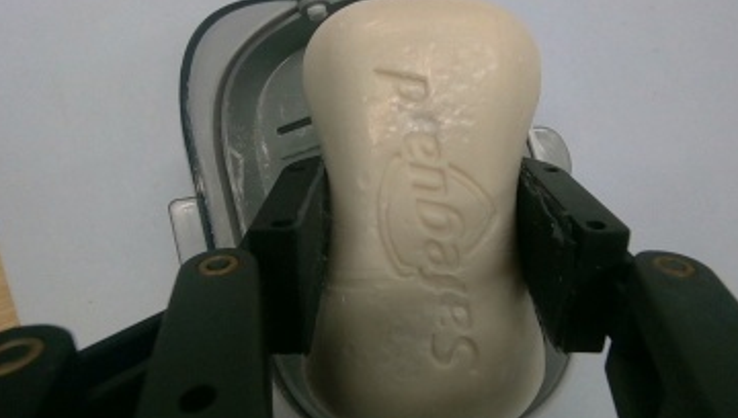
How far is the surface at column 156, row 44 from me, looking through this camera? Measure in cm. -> About 17 centimeters.
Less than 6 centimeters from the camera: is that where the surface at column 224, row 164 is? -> No.
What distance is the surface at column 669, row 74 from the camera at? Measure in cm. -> Close to 17 centimeters.
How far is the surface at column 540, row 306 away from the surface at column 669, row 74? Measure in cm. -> Straight line: 14 centimeters.
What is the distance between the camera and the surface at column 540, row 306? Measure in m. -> I'd say 0.08 meters.
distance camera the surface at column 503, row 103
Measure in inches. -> Around 3 inches.
